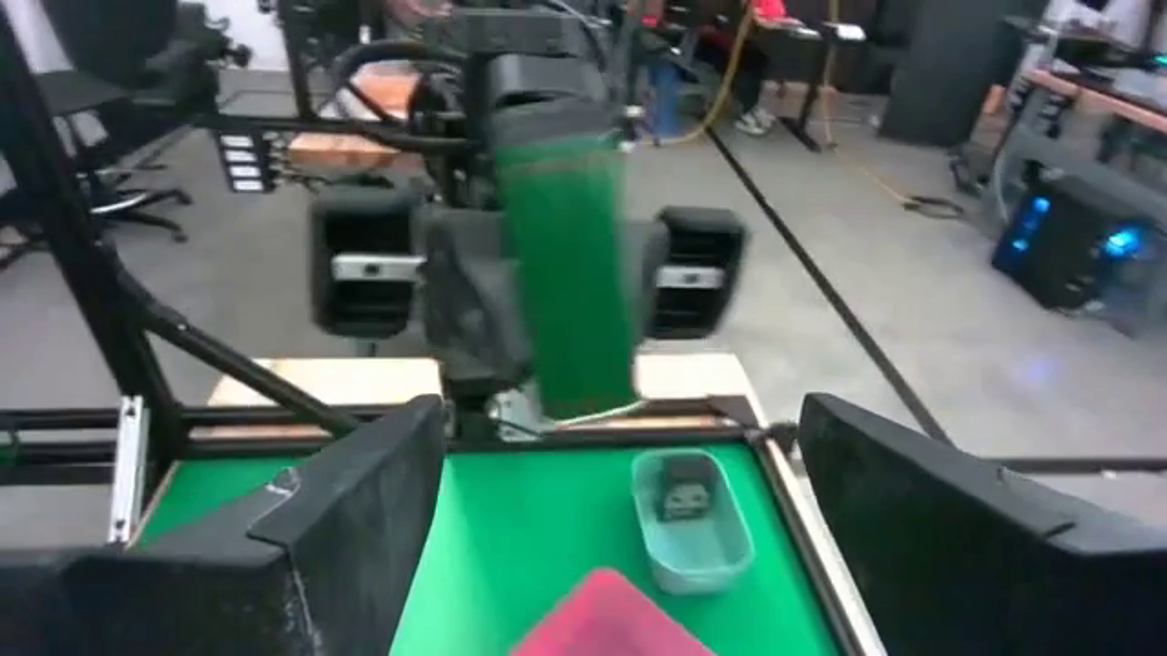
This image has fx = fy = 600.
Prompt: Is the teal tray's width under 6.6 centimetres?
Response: No.

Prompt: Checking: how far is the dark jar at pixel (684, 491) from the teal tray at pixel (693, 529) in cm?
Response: 5.6 centimetres.

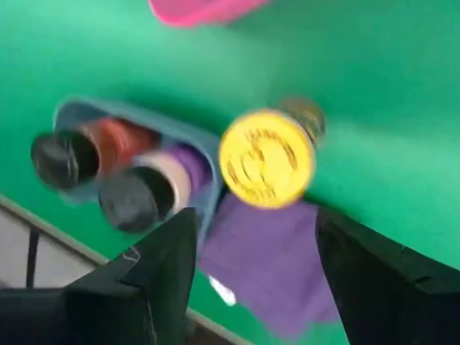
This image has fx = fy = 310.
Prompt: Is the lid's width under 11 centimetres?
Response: Yes.

